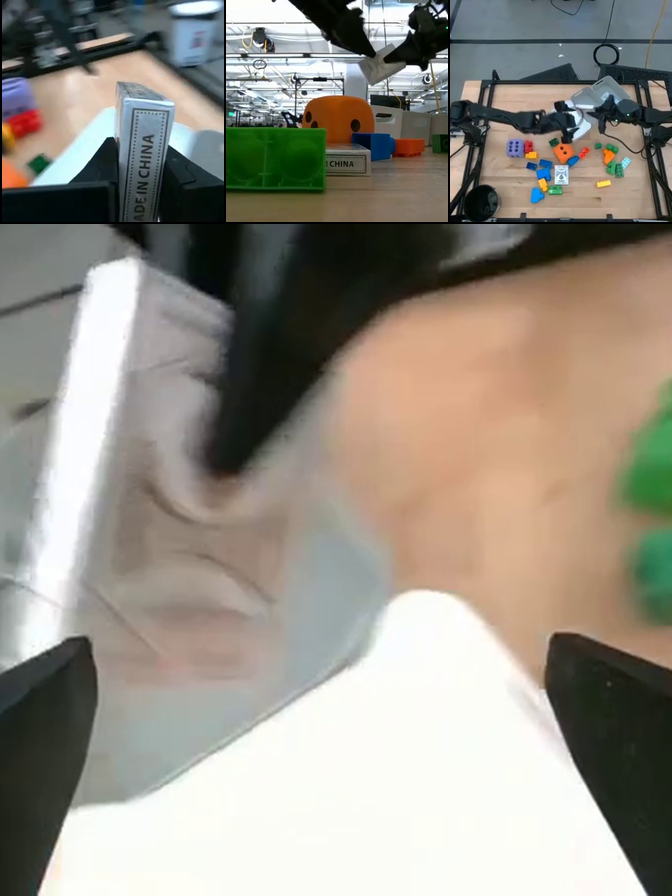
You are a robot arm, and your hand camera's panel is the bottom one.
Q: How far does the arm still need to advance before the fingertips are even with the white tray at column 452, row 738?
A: About 9.7 cm
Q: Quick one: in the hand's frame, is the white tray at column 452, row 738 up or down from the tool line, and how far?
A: 8.9 cm down
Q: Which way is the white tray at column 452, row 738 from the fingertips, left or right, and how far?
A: 5.9 cm to the right
